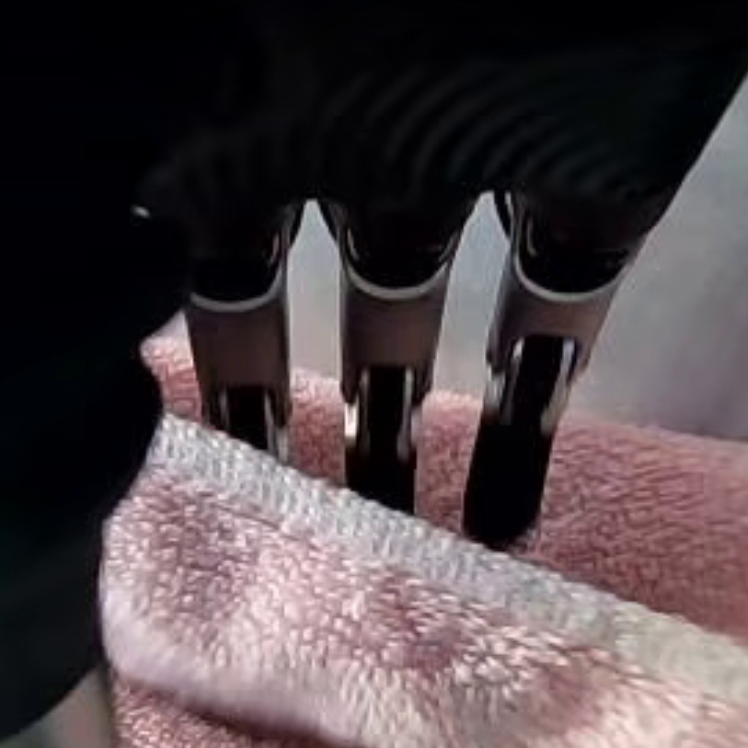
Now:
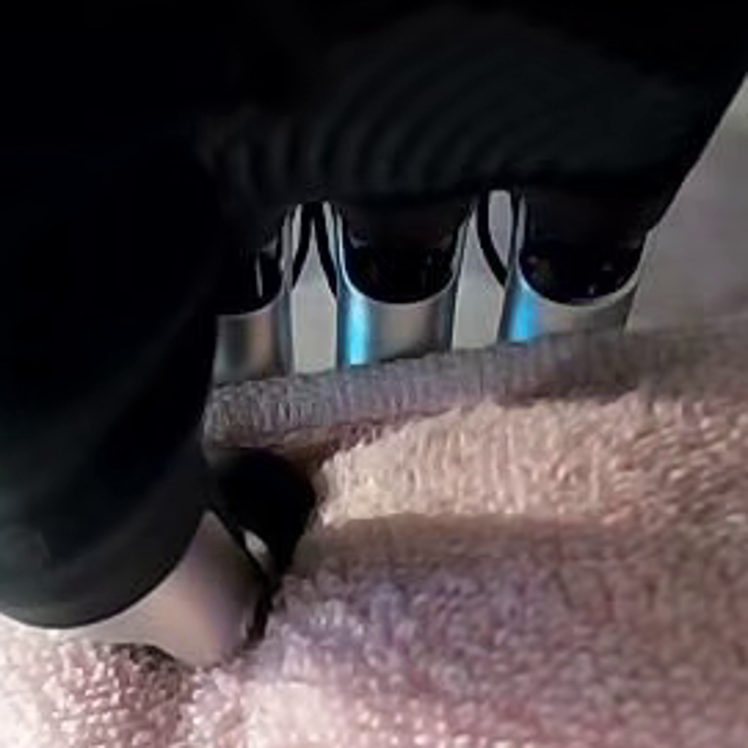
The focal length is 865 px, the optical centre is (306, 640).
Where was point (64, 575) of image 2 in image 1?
on the gripper
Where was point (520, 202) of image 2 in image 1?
on the gripper
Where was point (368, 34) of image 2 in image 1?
on the gripper
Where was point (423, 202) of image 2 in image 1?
on the gripper
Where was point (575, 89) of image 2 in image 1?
on the gripper
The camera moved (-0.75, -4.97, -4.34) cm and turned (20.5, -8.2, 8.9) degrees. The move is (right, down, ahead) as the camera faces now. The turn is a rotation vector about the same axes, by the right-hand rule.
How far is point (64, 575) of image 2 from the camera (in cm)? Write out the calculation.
Match in image 1: it moves with the camera, so can't triangulate
Estimated depth ~ 8.6 cm
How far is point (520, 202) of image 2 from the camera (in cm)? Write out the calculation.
Match in image 1: it moves with the camera, so can't triangulate
Estimated depth ~ 11.0 cm
